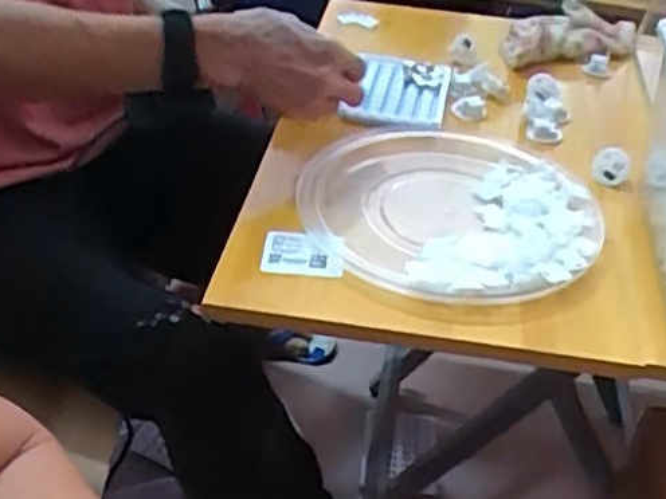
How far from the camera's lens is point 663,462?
2.441ft

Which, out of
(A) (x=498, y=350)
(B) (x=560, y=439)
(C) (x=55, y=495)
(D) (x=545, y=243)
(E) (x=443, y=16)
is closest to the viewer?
(C) (x=55, y=495)

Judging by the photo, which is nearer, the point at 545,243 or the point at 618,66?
the point at 545,243

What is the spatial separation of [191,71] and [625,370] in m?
0.380

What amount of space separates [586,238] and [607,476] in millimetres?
349

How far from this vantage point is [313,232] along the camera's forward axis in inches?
24.08

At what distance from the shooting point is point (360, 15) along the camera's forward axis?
0.977m

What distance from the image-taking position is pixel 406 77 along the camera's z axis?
81.3cm

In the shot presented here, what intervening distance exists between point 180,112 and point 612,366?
1.215ft

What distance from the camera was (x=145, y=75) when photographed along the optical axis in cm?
59.6

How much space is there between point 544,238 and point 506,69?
0.340m

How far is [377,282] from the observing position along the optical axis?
56.9 cm

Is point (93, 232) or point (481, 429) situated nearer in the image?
point (93, 232)

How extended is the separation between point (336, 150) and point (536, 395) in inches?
12.92

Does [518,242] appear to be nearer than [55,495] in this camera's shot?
No

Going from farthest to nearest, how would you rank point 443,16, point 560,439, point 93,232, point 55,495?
point 560,439, point 443,16, point 93,232, point 55,495

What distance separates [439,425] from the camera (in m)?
1.126

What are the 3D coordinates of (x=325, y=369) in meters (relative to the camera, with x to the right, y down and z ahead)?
(-0.011, 0.179, 1.212)

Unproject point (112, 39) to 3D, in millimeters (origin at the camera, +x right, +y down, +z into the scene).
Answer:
(-156, -149, 581)

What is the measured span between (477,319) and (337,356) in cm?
66.5

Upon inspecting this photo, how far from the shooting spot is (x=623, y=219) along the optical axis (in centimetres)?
68.9

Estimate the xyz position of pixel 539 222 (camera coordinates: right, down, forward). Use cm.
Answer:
(15.9, -2.1, 62.7)

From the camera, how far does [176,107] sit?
637 mm
